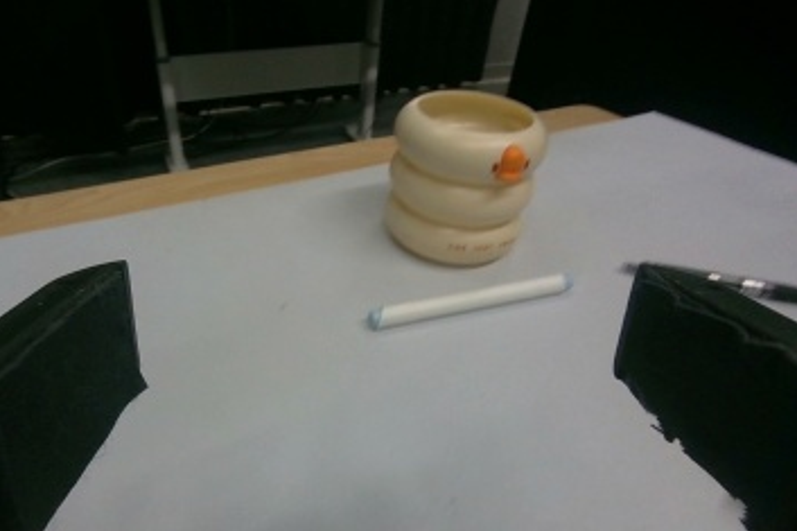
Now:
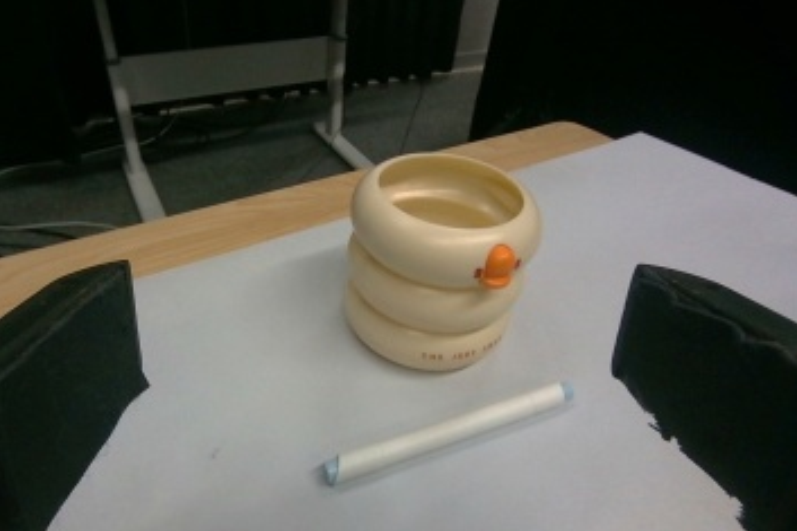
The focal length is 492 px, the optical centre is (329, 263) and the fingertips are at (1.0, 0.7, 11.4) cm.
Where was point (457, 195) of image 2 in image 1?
[480, 124]
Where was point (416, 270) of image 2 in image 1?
[446, 167]
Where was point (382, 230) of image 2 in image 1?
[418, 138]
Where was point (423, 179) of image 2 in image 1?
[453, 114]
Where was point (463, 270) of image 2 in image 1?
[484, 164]
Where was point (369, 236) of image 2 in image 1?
[408, 144]
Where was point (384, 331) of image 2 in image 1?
[419, 230]
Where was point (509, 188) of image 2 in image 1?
[522, 118]
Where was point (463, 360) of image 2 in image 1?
[483, 253]
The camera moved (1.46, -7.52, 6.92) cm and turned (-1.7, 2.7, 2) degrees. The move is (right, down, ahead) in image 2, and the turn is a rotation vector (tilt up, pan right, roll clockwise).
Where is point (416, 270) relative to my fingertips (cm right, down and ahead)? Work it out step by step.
In image 1: (446, 167)
Lens distortion: small
Without the rotation = (446, 167) rotated by (1.7, -2.7, -2) degrees = (419, 149)
Parallax in y = 149 - 270 = -121 px
Pixels from centre = 149 - 263 = -114 px
Depth = (focal length · move down - pixels from centre · move ahead) / parallax = (492 · (-7.52) - (-114) · 6.92) / (-121) = (-3699.84 - (-788.88)) / (-121) = -2910.96 / (-121) = 24.1 cm
Right of the camera = (x - centre x) · depth / focal length = (416 - 329) · 24.1 / 492 = 4.3 cm
Down from the camera = (y - centre y) · depth / focal length = (270 - 263) · 24.1 / 492 = 0.3 cm
From the fingertips = (right, down, depth) - fingertips = (4.3, 0.3, 24.1) - (1.0, 0.7, 11.4) = (3.3, -0.4, 12.7) cm
Is that point where the fingertips would close? no
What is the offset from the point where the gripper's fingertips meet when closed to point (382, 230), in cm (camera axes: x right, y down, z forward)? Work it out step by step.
In image 1: (418, 138)
Lens distortion: small
Without the rotation = (418, 138) rotated by (1.7, -2.7, -2) degrees = (390, 121)
Parallax in y = 121 - 230 = -109 px
Pixels from centre = 121 - 263 = -142 px
Depth = (focal length · move down - pixels from centre · move ahead) / parallax = (492 · (-7.52) - (-142) · 6.92) / (-109) = (-3699.84 - (-982.64)) / (-109) = -2717.2 / (-109) = 24.9 cm
Right of the camera = (x - centre x) · depth / focal length = (382 - 329) · 24.9 / 492 = 2.7 cm
Down from the camera = (y - centre y) · depth / focal length = (230 - 263) · 24.9 / 492 = -1.7 cm
From the fingertips = (right, down, depth) - fingertips = (2.7, -1.7, 24.9) - (1.0, 0.7, 11.4) = (1.7, -2.4, 13.5) cm
Is that point where the fingertips would close? no
